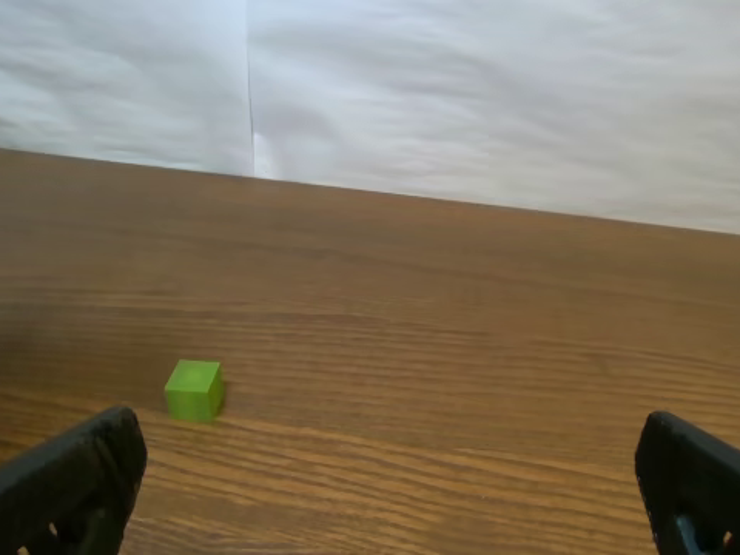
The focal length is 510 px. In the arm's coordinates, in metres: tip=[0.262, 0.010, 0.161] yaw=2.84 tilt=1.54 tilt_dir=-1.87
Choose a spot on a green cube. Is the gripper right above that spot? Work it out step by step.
Green cube: at (193, 390)
Spot straight below the gripper: below the picture
Offset right in the picture ~ -0.111 m
Offset up in the picture ~ 0.158 m
Picture right, in the arm's axes = (cos(yaw), sin(yaw)) = (cos(2.84), sin(2.84)) = (-0.955, 0.297)
Picture up, in the arm's axes = (-sin(yaw), cos(yaw)) = (-0.297, -0.955)
Move = offset right * picture right + offset up * picture up = -0.111 * (-0.955, 0.297) + 0.158 * (-0.297, -0.955) = (0.059, -0.184) m
Target = tip + move = (0.262, 0.010) + (0.059, -0.184) = (0.321, -0.174) m
Length of the move = sqrt(0.059**2 + (-0.184)**2) = 0.193 m
Lined up (within 0.02 m)? 0.193 >= 0.02, so no
